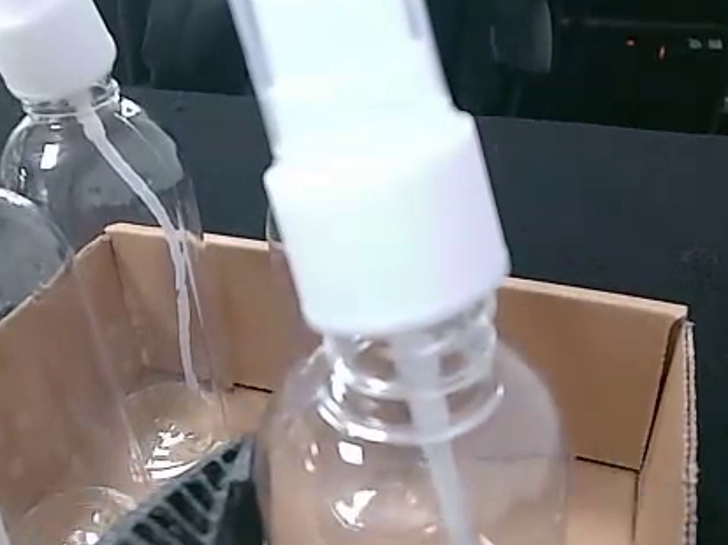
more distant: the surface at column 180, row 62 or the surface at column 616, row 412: The surface at column 180, row 62.
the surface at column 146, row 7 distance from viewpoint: 58.0 cm.
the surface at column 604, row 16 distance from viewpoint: 159.8 cm.
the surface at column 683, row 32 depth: 156.1 cm.
